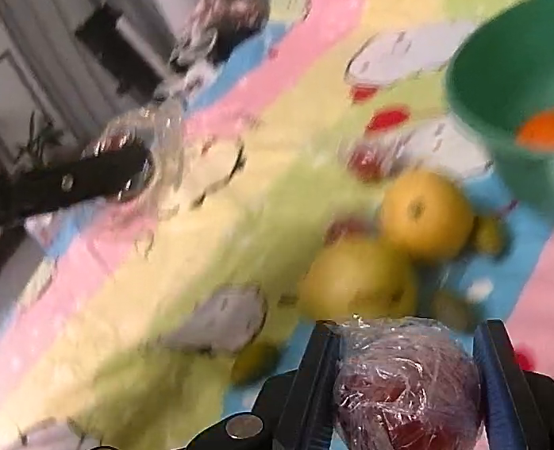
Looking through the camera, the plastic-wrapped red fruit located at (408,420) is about 8.9 centimetres away.
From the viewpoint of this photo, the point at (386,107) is 43.0 centimetres away.
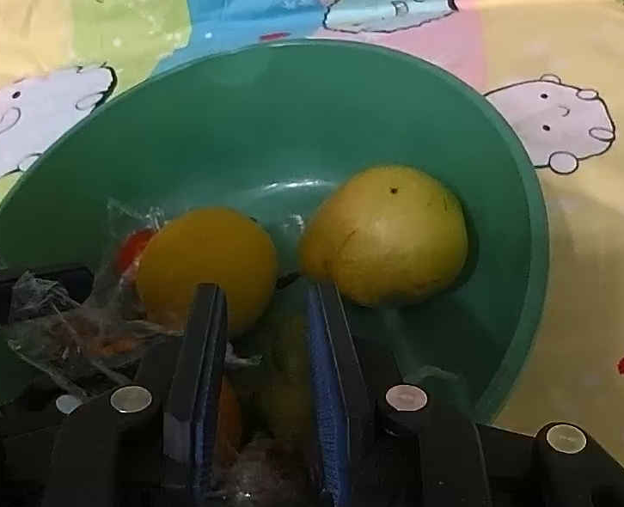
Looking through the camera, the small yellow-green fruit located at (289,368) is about 19.2 centimetres away.
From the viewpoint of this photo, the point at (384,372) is 9.6 centimetres away.
